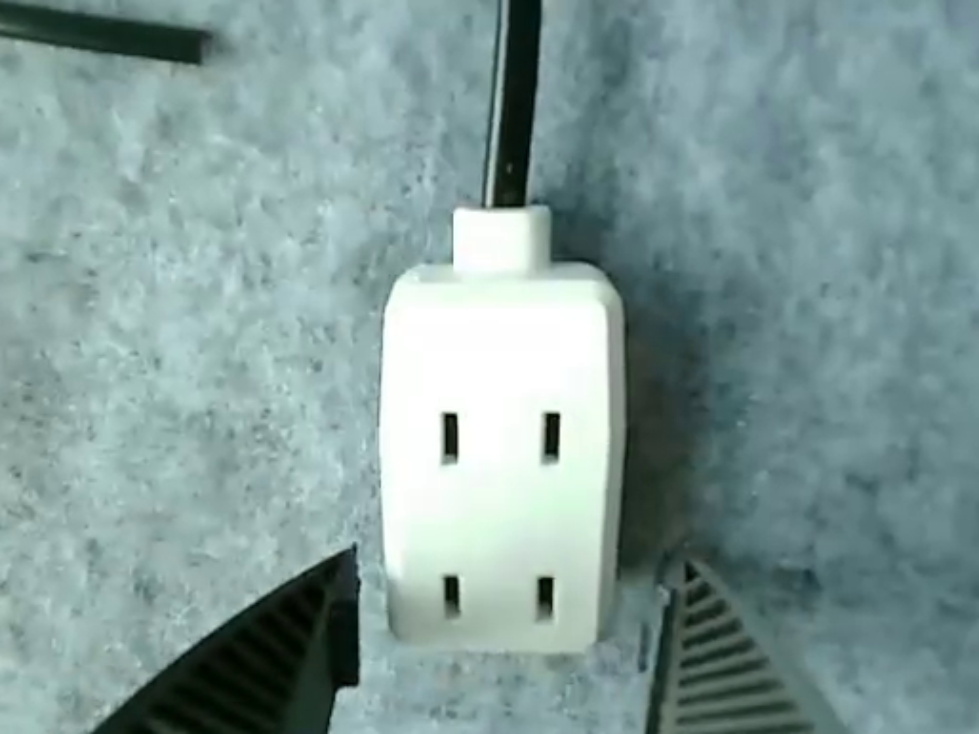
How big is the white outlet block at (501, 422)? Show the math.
Real size ≈ 5.6 cm
Edge pixels: (501, 210), (501, 649)
Size in pixels = 649 − 210 = 439 px
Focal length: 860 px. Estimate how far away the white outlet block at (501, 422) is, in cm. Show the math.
Distance from the camera = focal length × real size ÷ size in pixels = 860 × 5.6 ÷ 439 = 11.0 cm
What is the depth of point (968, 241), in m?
0.102
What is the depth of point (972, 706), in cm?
12.1
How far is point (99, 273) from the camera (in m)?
0.129
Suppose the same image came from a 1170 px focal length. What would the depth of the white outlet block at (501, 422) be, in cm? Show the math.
Distance from the camera = focal length × real size ÷ size in pixels = 1170 × 5.6 ÷ 439 = 14.9 cm
